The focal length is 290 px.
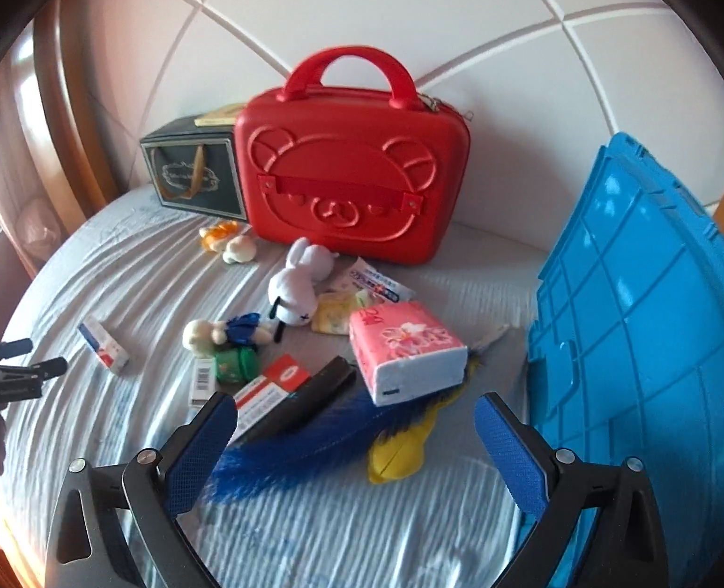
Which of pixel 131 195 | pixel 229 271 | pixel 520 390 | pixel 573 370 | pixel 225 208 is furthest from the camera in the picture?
pixel 131 195

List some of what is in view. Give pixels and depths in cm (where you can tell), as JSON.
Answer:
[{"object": "black case", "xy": [310, 400], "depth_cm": 27.6}, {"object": "pink tissue pack", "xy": [406, 353], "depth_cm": 23.5}, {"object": "dark gift bag", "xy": [189, 177], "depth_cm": 43.3}, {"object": "green jar", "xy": [233, 365], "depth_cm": 28.2}, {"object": "red hard case", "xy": [353, 173], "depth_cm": 31.5}, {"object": "blue plastic crate", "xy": [643, 318]}]

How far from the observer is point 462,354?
0.24 meters

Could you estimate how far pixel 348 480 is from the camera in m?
0.25

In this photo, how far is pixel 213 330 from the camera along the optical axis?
29.7 centimetres

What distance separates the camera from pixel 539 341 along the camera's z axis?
0.25 metres

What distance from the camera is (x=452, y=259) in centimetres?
45.5

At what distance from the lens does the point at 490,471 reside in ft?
0.84

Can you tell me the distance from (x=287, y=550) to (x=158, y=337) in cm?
31.8

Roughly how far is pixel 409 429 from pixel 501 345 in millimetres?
191

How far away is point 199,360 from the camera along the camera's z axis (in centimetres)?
28.8

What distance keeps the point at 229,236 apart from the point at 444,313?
1.106ft

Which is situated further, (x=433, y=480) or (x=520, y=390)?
(x=520, y=390)

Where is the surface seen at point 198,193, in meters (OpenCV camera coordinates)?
(-0.302, -0.193, 0.456)

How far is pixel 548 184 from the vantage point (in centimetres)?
40.3

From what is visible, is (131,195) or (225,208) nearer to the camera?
(225,208)

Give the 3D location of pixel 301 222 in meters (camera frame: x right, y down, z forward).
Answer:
(-0.083, -0.099, 0.384)

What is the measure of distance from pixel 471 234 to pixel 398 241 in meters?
0.20
